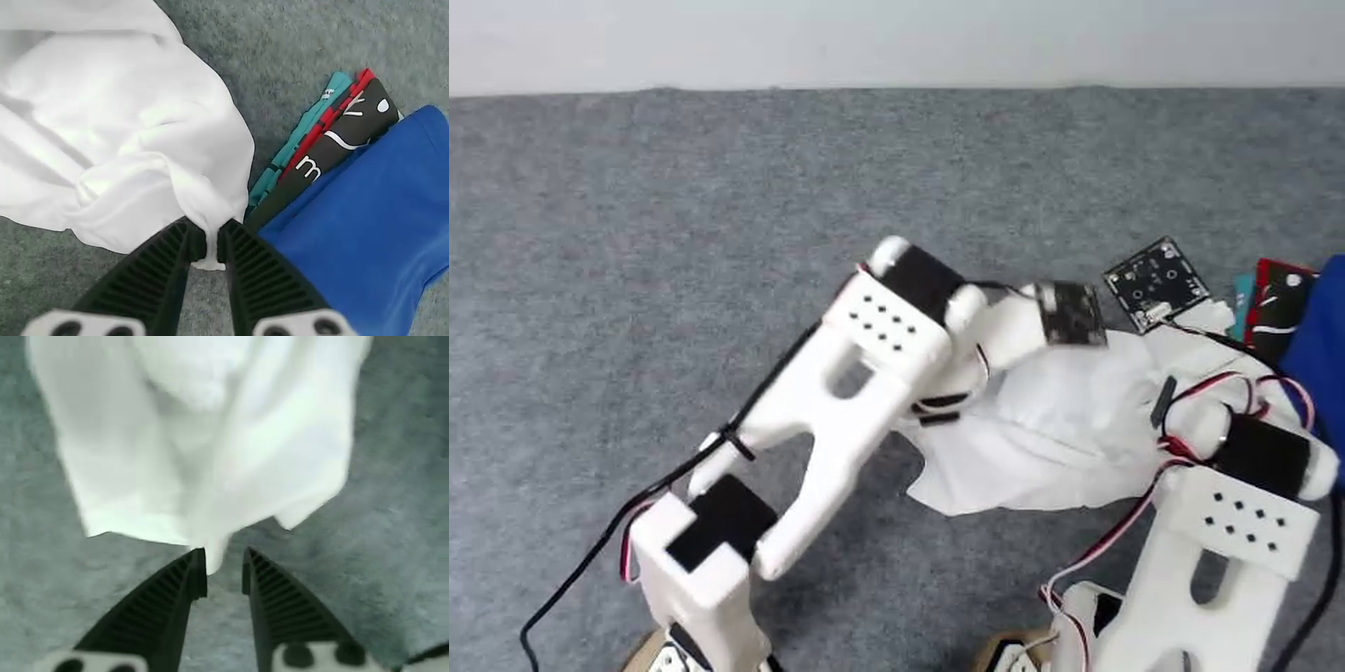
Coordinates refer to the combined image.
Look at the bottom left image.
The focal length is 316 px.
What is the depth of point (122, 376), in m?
0.18
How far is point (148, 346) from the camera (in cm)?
17.2
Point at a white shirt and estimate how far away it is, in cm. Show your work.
Pixel: (210, 441)
Edges: (59, 455), (350, 455)
Apparent size = 350 − 59 = 291 px
Physical size ≈ 17.7 cm
Distance from the camera = focal length × physical size / apparent size = 316 × 17.7 / 291 = 19.2 cm
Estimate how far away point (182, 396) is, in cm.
18.0
